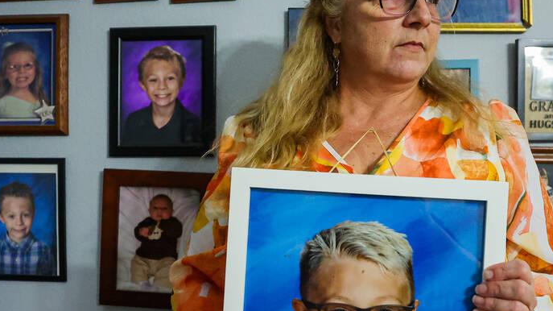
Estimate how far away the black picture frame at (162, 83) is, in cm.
123.0
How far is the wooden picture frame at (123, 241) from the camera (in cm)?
125.1
